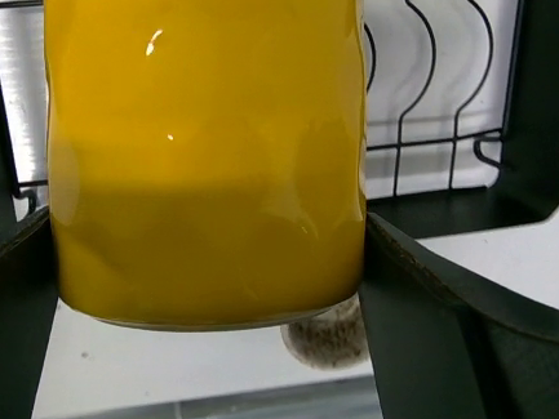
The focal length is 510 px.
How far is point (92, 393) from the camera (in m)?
0.332
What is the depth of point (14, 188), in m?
0.266
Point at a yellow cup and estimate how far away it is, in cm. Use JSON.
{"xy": [204, 54], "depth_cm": 10.1}
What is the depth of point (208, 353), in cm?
33.6
